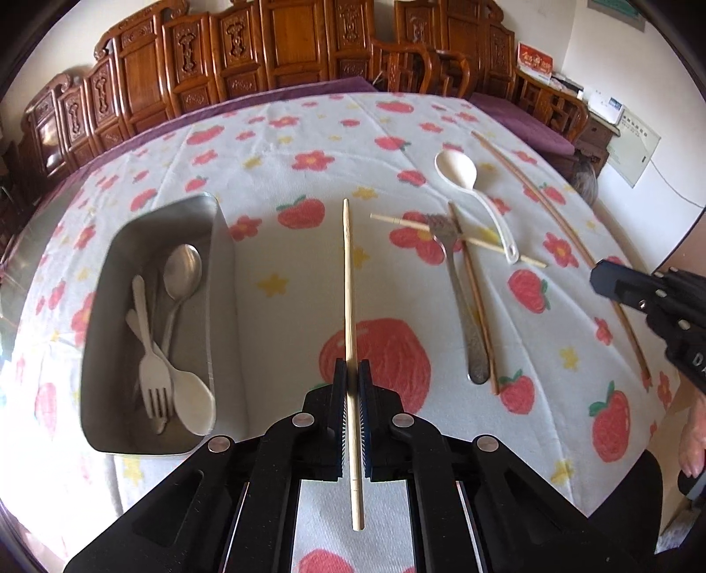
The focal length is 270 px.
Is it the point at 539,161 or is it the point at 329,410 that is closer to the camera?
the point at 329,410

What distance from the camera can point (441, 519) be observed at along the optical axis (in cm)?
4.2

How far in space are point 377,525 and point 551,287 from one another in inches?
10.35

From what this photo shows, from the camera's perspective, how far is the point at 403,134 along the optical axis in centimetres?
36.9

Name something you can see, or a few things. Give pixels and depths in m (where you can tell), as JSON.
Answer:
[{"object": "light chopstick", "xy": [348, 281]}, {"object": "metal tray", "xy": [220, 281], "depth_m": 0.176}, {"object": "metal fork", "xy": [459, 300], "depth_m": 0.213}, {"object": "white spoon", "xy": [191, 403], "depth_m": 0.151}, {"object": "white fork", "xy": [152, 379], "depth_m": 0.148}, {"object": "metal spoon", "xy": [182, 269], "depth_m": 0.200}]

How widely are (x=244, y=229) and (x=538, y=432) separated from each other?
1.050 feet

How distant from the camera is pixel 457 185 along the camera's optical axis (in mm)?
288

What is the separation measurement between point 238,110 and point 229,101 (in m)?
0.586

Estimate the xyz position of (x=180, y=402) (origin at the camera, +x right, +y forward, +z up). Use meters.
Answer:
(-0.120, 0.151, -0.071)

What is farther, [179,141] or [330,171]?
[179,141]

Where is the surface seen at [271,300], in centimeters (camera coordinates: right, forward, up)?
(-6.5, 21.0, 0.0)

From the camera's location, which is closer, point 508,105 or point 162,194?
point 162,194

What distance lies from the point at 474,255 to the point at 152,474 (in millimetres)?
338

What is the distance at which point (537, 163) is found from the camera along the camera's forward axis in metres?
0.370

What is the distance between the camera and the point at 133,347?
7.09 inches

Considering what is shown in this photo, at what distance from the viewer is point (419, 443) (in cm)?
6.9

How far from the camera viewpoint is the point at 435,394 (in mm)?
174

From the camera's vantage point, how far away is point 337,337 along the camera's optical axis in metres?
0.196
